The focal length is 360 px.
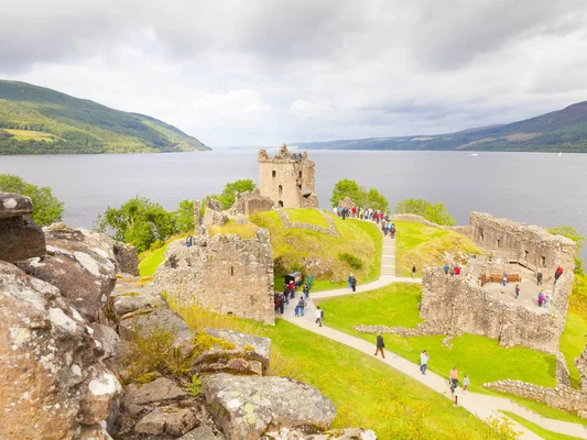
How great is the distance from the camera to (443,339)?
2534cm

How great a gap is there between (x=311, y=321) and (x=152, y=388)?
2120 centimetres

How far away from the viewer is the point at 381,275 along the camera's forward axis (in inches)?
1398

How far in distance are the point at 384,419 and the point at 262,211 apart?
33944 millimetres

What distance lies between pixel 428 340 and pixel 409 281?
9.78 metres

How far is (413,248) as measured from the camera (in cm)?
3968

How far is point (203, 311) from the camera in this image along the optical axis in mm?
10270

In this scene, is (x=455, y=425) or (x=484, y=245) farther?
(x=484, y=245)

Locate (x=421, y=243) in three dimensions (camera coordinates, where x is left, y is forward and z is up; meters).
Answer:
(-14.48, 40.30, -2.69)

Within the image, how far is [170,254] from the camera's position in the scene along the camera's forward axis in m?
20.7

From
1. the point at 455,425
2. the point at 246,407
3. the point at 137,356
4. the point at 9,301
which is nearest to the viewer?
the point at 9,301

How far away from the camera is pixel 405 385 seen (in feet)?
62.1

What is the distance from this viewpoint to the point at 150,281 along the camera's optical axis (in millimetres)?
10387

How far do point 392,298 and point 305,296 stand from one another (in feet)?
26.1

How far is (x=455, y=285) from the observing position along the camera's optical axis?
2738cm

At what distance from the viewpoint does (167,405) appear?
493 cm

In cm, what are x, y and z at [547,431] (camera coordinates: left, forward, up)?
(-1226, 1711, -1022)

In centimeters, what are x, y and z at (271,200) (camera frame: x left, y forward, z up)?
(305, 4964, 267)

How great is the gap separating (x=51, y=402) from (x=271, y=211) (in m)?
39.0

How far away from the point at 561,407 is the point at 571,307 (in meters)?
20.7

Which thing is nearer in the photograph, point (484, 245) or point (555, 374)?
point (555, 374)

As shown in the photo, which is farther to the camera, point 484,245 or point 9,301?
point 484,245

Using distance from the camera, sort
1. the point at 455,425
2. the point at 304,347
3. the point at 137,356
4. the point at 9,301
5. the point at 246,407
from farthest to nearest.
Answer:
the point at 304,347 → the point at 455,425 → the point at 137,356 → the point at 246,407 → the point at 9,301
